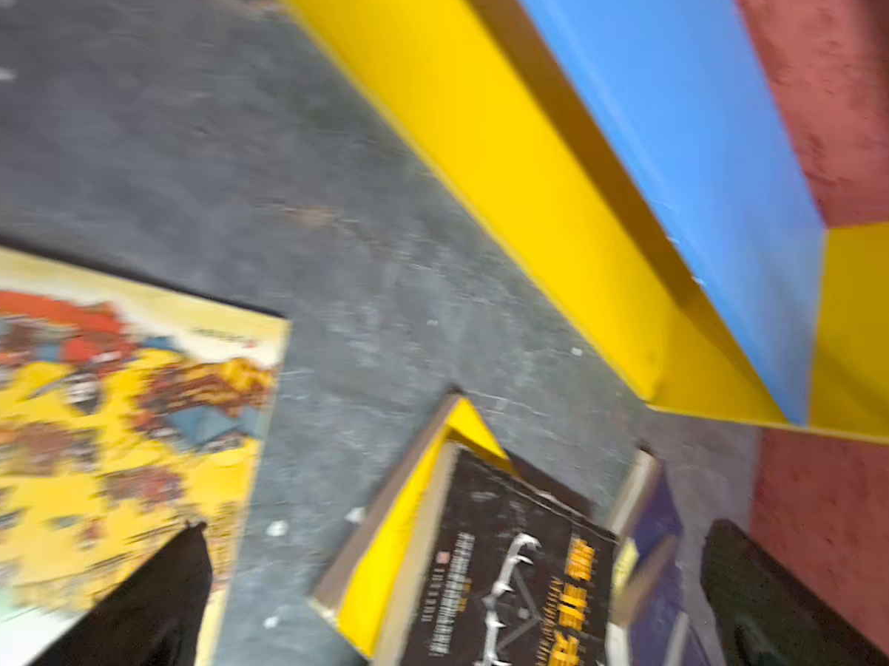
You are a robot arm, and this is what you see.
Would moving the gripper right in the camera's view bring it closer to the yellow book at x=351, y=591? no
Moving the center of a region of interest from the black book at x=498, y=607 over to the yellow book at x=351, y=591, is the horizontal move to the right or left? left
